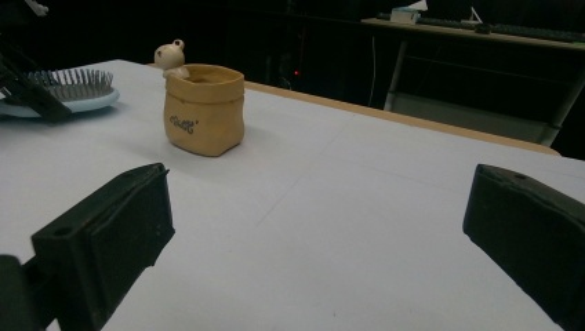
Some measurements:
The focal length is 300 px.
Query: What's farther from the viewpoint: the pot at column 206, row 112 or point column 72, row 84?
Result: point column 72, row 84
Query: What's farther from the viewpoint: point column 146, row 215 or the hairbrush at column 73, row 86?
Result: the hairbrush at column 73, row 86
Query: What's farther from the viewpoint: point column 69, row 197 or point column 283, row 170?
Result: point column 283, row 170
